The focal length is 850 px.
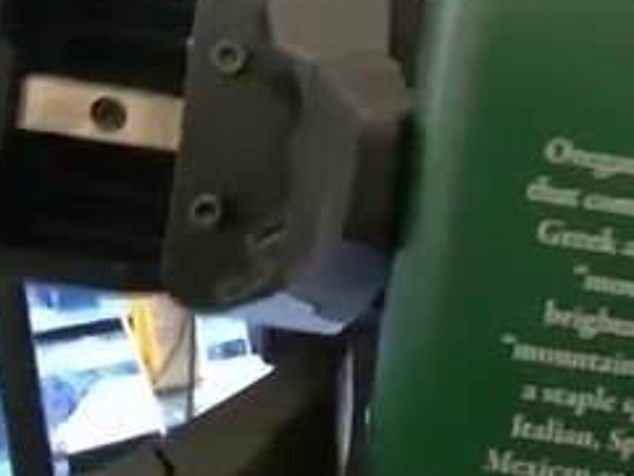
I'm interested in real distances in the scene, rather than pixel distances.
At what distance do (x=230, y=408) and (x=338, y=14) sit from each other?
2.84 inches

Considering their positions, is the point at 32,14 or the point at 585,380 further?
the point at 32,14

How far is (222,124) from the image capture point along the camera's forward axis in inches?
5.35

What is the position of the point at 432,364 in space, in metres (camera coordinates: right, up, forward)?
(0.011, -0.011, 0.076)

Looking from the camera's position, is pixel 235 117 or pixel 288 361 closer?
pixel 288 361

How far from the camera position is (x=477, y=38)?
0.07 meters

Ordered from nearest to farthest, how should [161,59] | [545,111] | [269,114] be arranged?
[545,111] → [269,114] → [161,59]

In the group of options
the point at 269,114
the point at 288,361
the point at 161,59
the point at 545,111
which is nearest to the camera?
the point at 545,111

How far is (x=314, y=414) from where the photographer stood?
0.09m

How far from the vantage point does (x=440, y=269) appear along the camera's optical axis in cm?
7.6

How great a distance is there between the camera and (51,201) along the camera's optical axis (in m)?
0.16

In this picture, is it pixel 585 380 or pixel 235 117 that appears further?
pixel 235 117

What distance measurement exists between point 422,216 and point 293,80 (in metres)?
0.06

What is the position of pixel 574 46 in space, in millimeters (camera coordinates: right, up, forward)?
(23, 17, 72)

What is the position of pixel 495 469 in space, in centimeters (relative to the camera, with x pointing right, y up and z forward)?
(1.6, -2.1, 7.6)

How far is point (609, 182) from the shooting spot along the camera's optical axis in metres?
0.07

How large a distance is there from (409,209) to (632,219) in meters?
0.02

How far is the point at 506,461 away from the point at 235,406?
0.090ft

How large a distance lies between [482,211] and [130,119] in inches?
3.67

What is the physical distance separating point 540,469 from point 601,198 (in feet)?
0.08

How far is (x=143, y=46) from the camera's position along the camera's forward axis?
0.16 m

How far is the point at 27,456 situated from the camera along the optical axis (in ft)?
3.72

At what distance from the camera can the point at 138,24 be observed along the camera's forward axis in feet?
0.51
